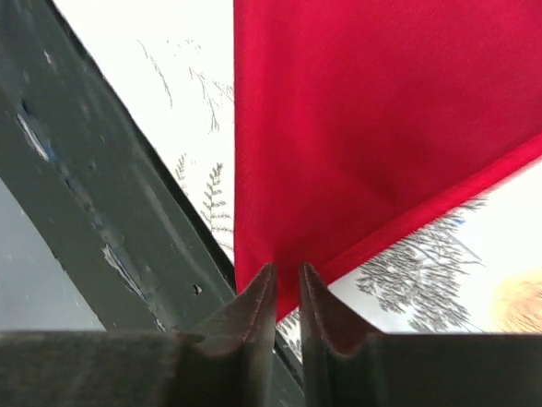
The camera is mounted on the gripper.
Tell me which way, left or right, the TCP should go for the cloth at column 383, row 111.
Right
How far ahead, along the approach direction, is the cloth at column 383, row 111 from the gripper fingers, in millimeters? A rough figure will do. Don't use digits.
Twenty-seven millimetres
